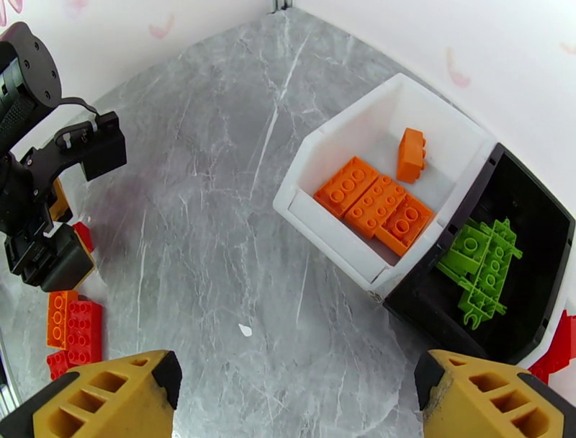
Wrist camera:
1. If this photo were mirrored by mistake, on which side of the small red studded plastic brick at [85, 313] would the orange brick at [353, 180] appear, left or right?
left
2. After a top-bottom mirror of this image, would the small red studded plastic brick at [85, 313] sit in the right or left half?
left
